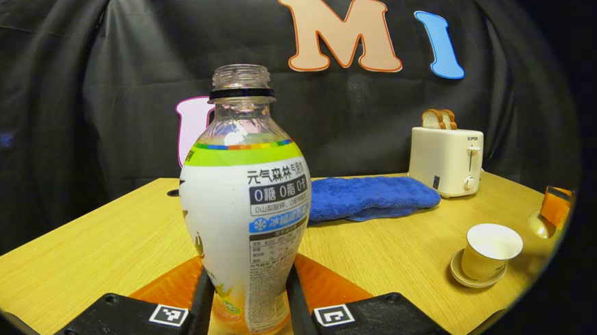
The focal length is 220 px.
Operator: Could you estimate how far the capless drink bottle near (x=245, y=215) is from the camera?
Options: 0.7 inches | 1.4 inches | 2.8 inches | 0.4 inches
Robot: 2.8 inches
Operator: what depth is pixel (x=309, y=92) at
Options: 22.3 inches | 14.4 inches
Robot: 22.3 inches
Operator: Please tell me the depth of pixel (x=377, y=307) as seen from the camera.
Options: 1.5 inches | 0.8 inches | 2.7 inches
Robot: 2.7 inches
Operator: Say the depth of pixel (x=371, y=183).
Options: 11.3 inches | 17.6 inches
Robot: 17.6 inches
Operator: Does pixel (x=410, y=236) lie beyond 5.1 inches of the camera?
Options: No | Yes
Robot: Yes
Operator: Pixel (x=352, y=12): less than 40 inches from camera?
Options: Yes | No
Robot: Yes
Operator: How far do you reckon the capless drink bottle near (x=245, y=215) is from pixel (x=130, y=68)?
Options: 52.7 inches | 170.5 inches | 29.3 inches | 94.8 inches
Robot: 29.3 inches
